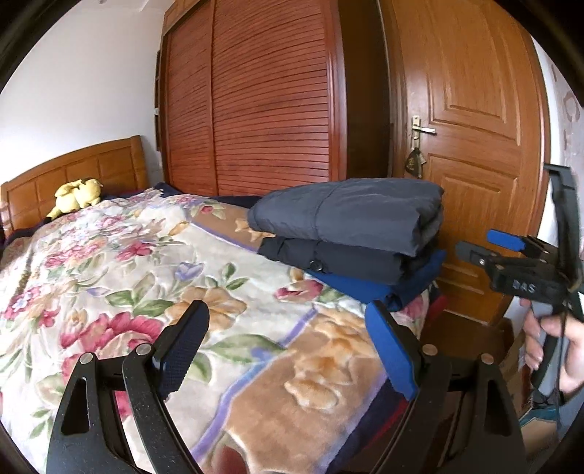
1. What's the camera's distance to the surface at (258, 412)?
207 millimeters
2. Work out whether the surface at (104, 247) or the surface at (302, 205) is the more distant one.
the surface at (104, 247)
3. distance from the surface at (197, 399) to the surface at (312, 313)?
218 millimeters
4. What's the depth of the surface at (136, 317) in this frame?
351 millimeters
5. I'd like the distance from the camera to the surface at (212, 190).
1101 millimeters
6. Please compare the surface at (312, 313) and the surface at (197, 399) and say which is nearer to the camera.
the surface at (197, 399)
